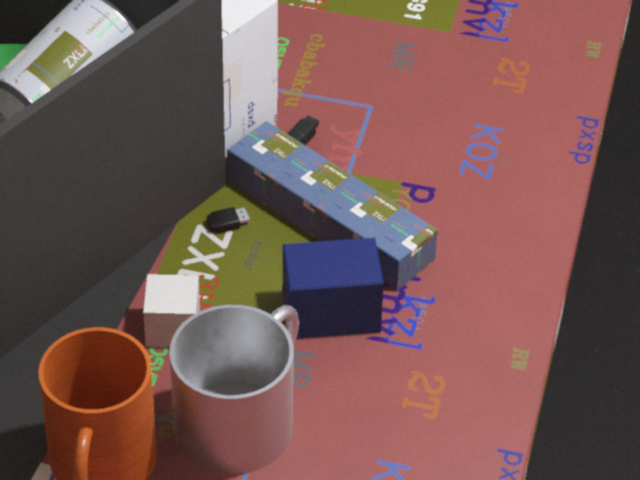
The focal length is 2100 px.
Query: What's the distance to point (x=180, y=355) from the camera position? Roughly is fine.
Result: Roughly 1.6 m
Query: What's the distance to the mug at (x=233, y=367) from the camera position? Roughly is fine.
Result: Roughly 1.6 m
Query: What's the distance to the block at (x=333, y=286) from the camera position? Roughly is fine.
Result: Roughly 1.6 m
Query: What's the distance to point (x=143, y=358) from the camera position? Roughly is fine.
Result: Roughly 1.5 m
Query: What's the distance to the box at (x=330, y=201) from the camera position? Roughly is fine.
Result: Roughly 1.7 m
